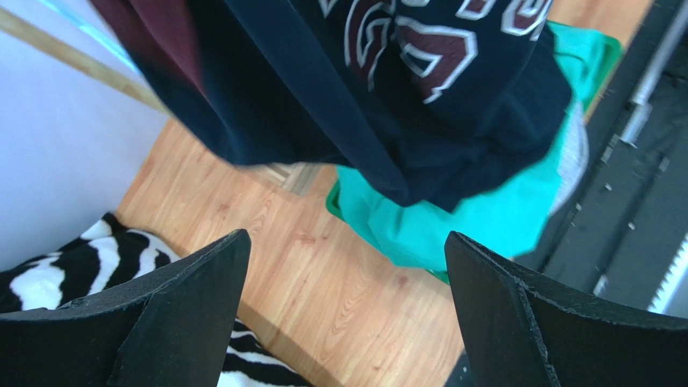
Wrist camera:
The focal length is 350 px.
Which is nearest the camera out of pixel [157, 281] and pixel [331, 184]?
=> pixel [157, 281]
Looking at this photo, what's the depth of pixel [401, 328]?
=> approximately 0.504m
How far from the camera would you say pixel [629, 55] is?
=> approximately 0.486m
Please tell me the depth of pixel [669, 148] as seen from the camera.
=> approximately 0.440m
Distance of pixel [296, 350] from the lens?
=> approximately 0.546m
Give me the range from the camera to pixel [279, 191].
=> approximately 0.614m
